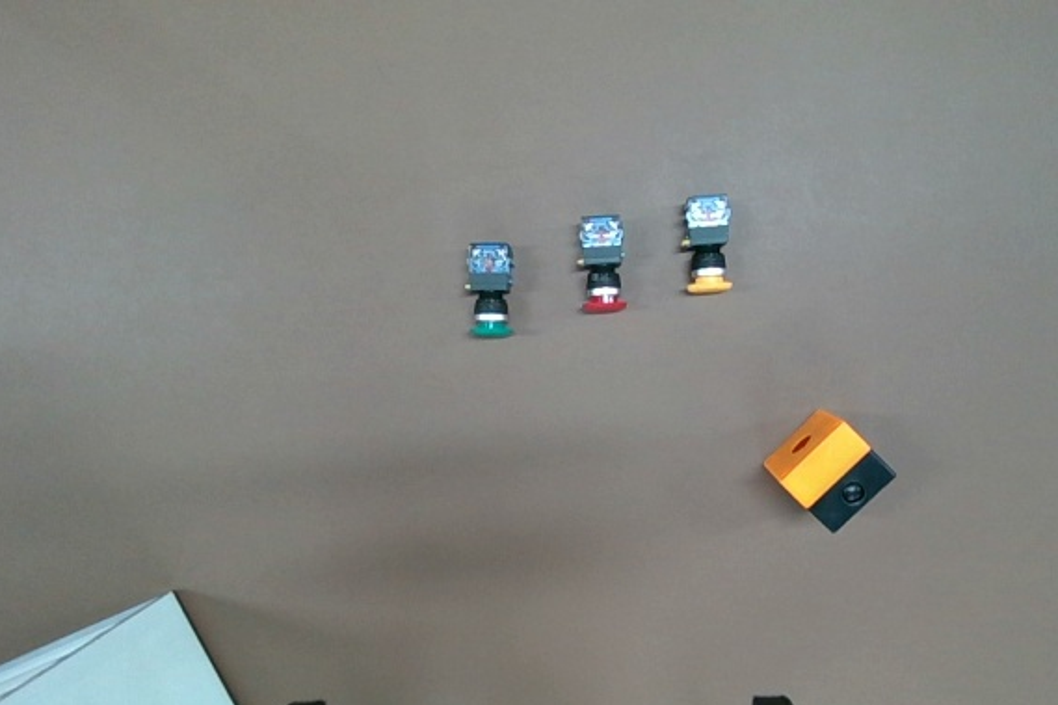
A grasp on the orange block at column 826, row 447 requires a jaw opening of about 7.1 centimetres.
